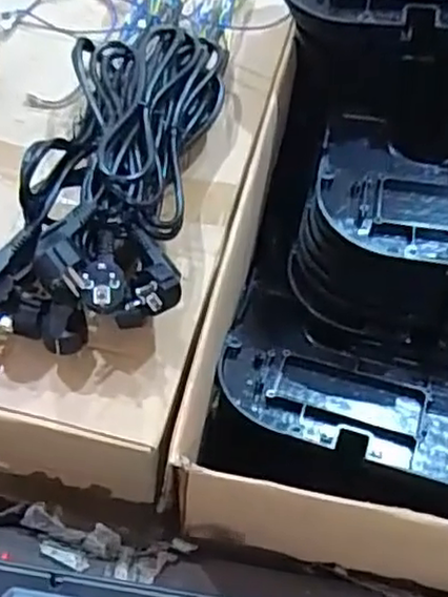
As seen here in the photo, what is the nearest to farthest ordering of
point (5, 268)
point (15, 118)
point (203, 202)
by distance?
point (5, 268) → point (203, 202) → point (15, 118)

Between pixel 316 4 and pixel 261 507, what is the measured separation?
44.6cm

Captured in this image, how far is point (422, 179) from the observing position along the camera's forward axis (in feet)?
2.123

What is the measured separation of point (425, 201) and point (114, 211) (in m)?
0.265

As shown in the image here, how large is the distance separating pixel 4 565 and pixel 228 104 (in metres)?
0.481

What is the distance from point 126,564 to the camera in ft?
1.747

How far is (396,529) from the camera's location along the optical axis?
1.590 ft

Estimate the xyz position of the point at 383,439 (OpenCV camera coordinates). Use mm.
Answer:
(125, 115, 567)

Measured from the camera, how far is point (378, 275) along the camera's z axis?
609 mm

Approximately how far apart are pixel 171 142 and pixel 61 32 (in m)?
0.243

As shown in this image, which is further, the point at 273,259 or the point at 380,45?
the point at 273,259

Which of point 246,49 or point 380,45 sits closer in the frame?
point 380,45

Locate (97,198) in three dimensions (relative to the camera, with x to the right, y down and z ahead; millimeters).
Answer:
(-101, -77, 557)

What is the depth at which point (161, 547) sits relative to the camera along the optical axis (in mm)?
542

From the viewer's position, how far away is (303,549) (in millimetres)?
560

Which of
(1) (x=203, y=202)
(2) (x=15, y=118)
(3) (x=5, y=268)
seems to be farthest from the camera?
(2) (x=15, y=118)

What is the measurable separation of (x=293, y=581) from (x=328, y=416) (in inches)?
5.37

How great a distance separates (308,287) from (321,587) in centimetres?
25.7

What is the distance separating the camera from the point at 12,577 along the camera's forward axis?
0.473 metres

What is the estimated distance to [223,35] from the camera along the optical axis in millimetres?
736

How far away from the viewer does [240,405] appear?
0.573m

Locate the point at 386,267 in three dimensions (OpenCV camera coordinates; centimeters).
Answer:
(12.9, -2.1, 60.1)

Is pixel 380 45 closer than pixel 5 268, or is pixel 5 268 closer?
pixel 5 268
